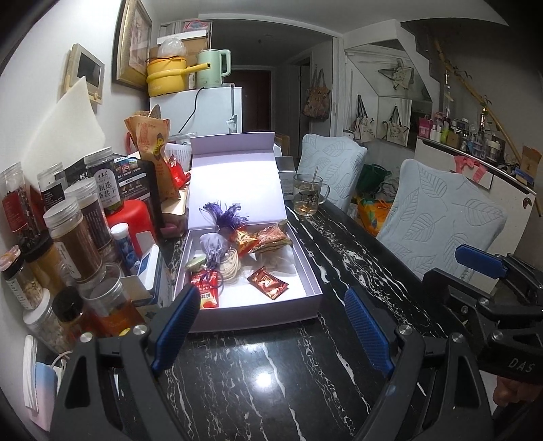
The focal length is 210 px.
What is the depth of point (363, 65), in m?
1.57
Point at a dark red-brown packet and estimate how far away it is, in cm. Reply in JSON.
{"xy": [268, 283], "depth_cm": 36.6}
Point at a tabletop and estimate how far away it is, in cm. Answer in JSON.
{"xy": [339, 258], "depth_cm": 44.7}
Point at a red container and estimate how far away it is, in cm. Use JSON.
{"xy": [132, 221], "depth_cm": 30.5}
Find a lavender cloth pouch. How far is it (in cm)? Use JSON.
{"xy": [214, 248], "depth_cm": 39.4}
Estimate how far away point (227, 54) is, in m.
0.82
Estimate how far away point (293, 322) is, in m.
0.31
